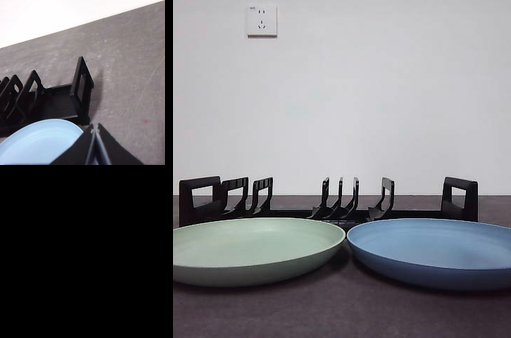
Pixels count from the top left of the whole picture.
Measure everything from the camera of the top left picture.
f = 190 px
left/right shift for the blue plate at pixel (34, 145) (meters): 0.111 left
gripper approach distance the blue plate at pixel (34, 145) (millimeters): 170
